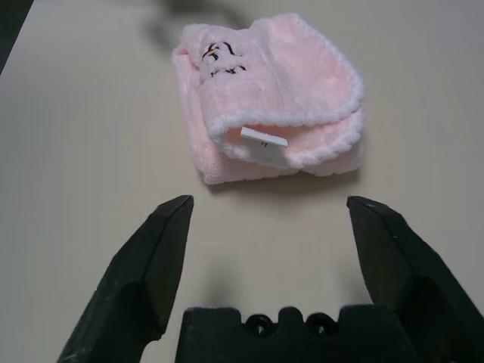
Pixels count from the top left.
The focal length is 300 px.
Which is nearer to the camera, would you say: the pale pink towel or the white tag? the white tag
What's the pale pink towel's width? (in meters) 0.126m
